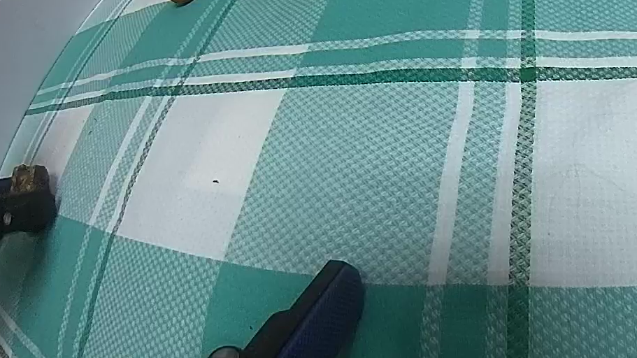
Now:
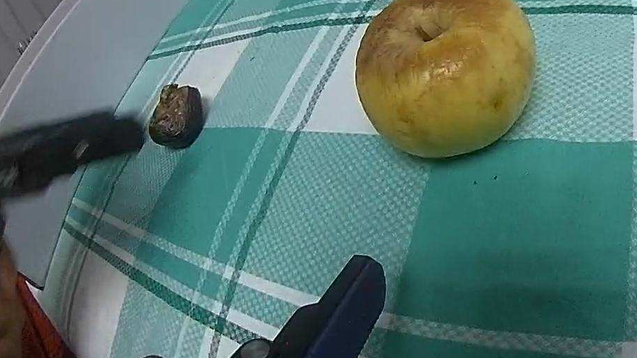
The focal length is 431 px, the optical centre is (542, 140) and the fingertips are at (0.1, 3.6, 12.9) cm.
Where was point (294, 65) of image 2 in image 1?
[118, 146]
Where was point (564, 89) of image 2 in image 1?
[351, 206]
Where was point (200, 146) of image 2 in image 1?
[46, 236]
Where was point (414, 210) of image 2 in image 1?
[199, 344]
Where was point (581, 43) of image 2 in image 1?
[384, 129]
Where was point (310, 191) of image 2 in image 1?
[119, 312]
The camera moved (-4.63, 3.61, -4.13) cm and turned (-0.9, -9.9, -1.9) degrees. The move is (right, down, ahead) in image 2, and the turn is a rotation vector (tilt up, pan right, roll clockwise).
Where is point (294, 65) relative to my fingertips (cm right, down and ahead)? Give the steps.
Match in image 1: (118, 146)
Lens distortion: too large to triangulate
Estimated depth ≈ 21.1 cm
Right of the camera ≈ -13.9 cm
Down from the camera ≈ -4.2 cm
Offset = (right, down, depth) - fingertips = (-13.9, -4.2, 21.1) - (0.1, 3.6, 12.9) = (-14.0, -7.8, 8.2) cm
Is that point where the fingertips would close? no
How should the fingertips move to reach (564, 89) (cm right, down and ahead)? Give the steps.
Match in image 1: (351, 206)
Lens distortion: too large to triangulate
Estimated depth ≈ 17.3 cm
Right of the camera = (x - centre x) × depth / focal length = (564 - 542) × 17.3 / 431 = 0.9 cm
Down from the camera = (y - centre y) × depth / focal length = (89 - 140) × 17.3 / 431 = -2.0 cm
Offset = (right, down, depth) - fingertips = (0.9, -2.0, 17.3) - (0.1, 3.6, 12.9) = (0.8, -5.6, 4.4) cm
Is that point where the fingertips would close? no
